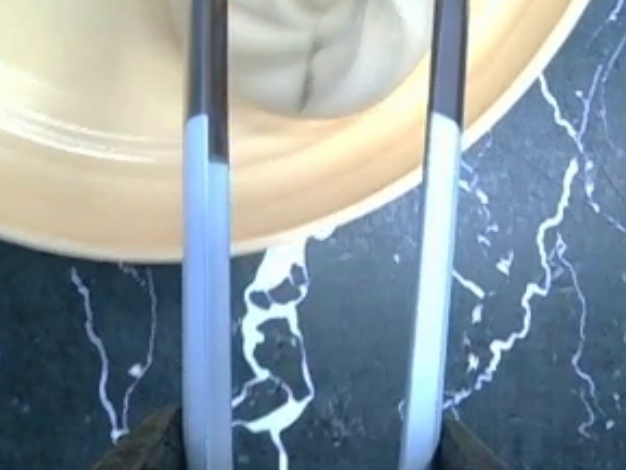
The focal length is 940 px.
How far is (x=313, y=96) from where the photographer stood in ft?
0.632

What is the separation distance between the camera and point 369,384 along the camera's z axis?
257mm

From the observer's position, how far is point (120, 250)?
0.213 metres

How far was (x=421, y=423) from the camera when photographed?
0.127 meters

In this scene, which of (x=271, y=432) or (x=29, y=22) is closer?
(x=29, y=22)

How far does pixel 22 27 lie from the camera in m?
0.211

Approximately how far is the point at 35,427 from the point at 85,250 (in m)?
0.069

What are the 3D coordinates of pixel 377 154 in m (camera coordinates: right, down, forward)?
(0.015, -0.018, 0.217)

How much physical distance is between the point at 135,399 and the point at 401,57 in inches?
4.64

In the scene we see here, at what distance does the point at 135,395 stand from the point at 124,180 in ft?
0.205

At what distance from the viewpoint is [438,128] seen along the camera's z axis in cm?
13.5

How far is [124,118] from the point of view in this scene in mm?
218

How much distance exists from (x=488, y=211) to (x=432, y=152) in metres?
0.113

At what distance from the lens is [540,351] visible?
25.9cm

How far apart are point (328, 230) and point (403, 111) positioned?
4.0 centimetres

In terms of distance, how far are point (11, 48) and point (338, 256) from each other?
92 millimetres

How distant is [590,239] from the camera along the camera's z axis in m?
0.250

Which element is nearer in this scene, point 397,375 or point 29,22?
point 29,22

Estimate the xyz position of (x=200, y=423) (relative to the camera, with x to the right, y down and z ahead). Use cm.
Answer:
(-1.5, 2.6, 12.7)

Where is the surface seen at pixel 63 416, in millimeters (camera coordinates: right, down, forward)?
(-67, 49, 249)
